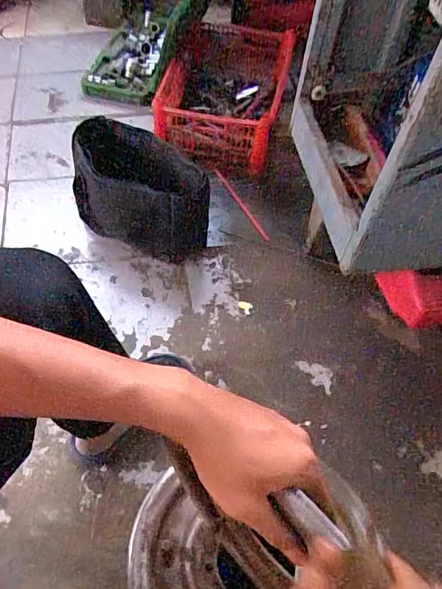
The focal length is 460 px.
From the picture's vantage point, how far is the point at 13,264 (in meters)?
0.38

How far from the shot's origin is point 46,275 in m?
0.39

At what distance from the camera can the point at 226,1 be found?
1.19 m

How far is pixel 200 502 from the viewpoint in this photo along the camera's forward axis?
54.7 centimetres

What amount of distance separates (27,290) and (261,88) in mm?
1040

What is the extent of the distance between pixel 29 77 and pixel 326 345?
1.14 meters

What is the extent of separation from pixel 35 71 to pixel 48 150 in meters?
0.37

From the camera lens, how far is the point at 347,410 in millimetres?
854

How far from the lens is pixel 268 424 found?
0.31 m

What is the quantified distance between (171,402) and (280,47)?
1137 millimetres

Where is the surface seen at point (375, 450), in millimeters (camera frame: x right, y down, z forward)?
(266, 277, 810)

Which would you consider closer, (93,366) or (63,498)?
(93,366)

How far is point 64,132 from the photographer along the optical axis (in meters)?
1.17

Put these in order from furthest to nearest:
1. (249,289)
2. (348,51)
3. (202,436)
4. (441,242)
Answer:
(249,289) → (348,51) → (441,242) → (202,436)

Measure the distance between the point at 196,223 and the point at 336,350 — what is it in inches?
15.25

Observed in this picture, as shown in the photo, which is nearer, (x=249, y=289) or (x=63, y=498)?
(x=63, y=498)

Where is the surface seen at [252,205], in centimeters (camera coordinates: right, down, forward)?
(6.8, -20.5, 112.8)

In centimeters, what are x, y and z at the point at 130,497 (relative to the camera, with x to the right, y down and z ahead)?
(-14.9, 33.7, 70.9)

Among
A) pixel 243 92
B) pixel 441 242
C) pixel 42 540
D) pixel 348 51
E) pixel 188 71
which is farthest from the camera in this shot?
pixel 188 71

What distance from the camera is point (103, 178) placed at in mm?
961

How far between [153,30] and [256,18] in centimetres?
34.5

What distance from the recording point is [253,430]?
296mm

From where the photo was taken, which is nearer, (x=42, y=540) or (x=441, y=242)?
(x=42, y=540)
